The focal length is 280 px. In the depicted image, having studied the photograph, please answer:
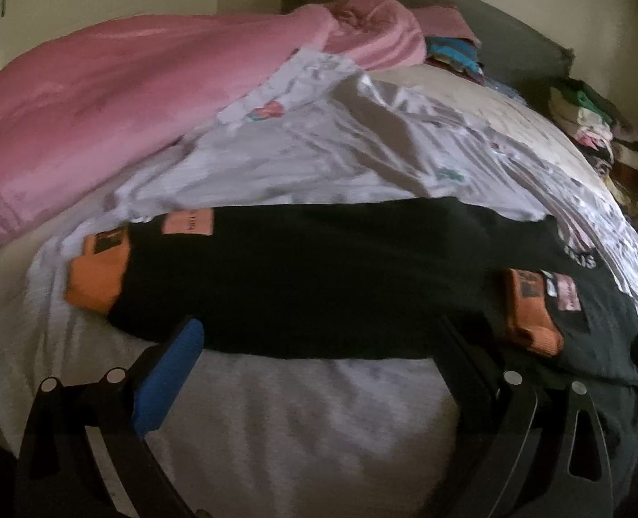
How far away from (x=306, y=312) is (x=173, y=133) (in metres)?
0.289

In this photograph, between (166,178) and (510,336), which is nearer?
(510,336)

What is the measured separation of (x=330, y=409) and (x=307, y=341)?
44 millimetres

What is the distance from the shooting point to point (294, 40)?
16.23 inches

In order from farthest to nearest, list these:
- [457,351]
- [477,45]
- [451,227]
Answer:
1. [477,45]
2. [451,227]
3. [457,351]

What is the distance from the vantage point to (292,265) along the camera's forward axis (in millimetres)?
196

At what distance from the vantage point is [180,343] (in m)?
0.090

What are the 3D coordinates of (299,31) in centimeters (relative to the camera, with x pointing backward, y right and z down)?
(-43.2, -3.7, -47.6)

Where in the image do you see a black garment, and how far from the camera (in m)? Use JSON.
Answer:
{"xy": [314, 281], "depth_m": 0.190}

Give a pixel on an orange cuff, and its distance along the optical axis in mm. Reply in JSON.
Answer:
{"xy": [97, 274], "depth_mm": 159}

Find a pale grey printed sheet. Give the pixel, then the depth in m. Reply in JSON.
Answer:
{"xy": [314, 155], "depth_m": 0.309}

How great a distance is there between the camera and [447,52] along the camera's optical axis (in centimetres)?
104.1

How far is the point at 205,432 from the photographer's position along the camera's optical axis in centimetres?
12.0

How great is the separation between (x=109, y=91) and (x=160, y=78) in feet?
0.232

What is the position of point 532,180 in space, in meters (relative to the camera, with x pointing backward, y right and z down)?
(-0.401, 0.417, -0.146)

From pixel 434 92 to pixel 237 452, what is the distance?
0.954 m

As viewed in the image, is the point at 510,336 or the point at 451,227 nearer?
the point at 510,336

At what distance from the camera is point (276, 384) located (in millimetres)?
148

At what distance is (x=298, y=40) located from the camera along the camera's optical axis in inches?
16.55

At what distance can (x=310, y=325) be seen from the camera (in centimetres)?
17.1
